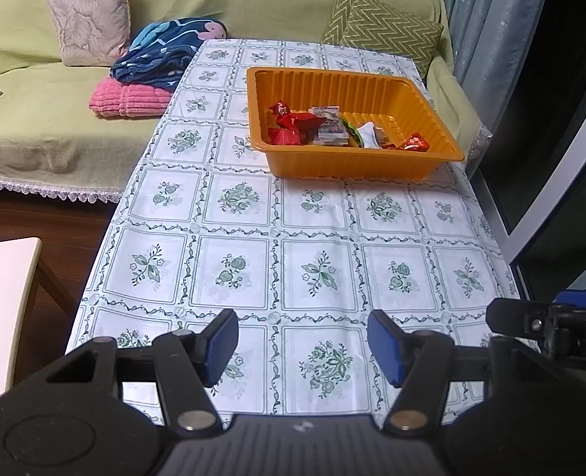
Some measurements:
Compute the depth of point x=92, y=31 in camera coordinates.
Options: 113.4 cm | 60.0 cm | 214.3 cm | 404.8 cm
113.4 cm
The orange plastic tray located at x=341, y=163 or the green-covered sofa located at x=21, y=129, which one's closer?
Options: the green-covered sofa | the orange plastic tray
the orange plastic tray
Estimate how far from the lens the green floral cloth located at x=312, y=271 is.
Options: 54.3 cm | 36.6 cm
36.6 cm
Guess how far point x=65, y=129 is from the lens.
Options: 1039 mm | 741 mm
1039 mm
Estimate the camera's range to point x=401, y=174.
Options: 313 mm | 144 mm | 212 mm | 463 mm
463 mm
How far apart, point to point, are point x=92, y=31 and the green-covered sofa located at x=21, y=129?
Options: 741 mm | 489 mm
489 mm
